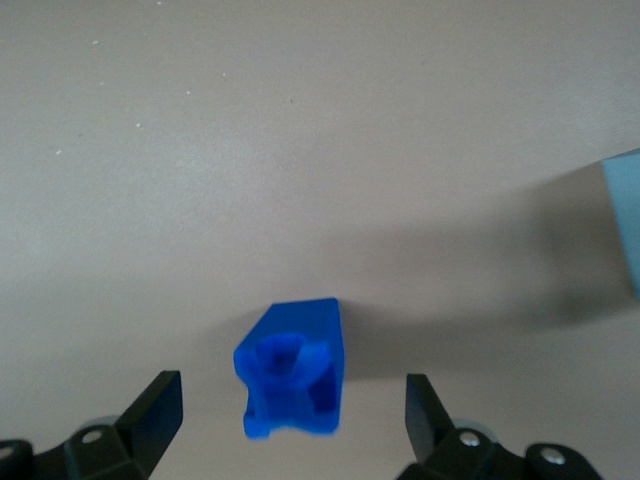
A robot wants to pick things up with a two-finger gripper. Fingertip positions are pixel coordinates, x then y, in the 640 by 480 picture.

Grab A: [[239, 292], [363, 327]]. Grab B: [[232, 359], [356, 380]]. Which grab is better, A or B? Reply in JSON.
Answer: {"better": "B", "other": "slips"}

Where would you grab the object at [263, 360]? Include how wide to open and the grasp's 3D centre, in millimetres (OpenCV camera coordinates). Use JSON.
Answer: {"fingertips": [[229, 374], [361, 363]], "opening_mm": 69, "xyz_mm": [-16, 66, 198]}

